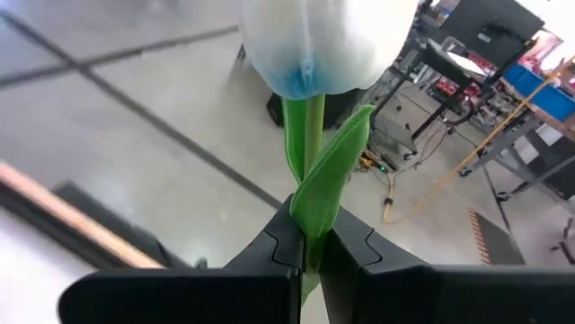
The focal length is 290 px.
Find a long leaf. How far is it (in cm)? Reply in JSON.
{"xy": [314, 207], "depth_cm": 8.2}
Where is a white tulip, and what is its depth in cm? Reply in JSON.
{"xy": [322, 44], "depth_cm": 7.4}
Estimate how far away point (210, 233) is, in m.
1.41
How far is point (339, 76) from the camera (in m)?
0.08
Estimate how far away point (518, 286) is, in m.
0.03
